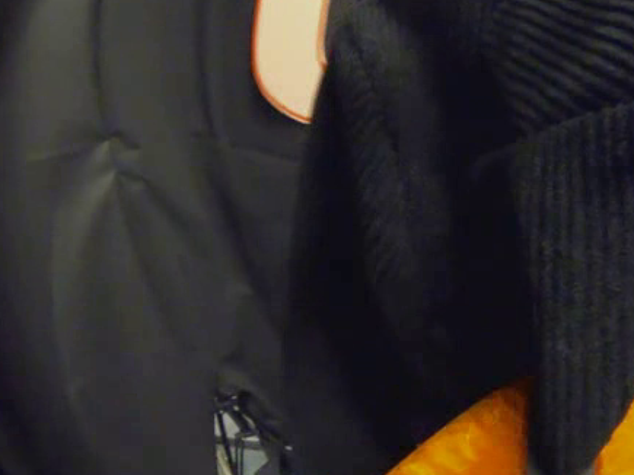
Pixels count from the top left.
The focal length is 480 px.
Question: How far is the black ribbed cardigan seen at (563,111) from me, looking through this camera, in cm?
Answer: 7.9 cm

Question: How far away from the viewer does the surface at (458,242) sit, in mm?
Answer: 134 mm

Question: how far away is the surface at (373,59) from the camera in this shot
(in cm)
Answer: 12.7 cm

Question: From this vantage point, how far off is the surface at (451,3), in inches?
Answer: 4.3 in

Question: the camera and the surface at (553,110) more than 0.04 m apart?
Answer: Yep

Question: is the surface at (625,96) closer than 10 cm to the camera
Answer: Yep

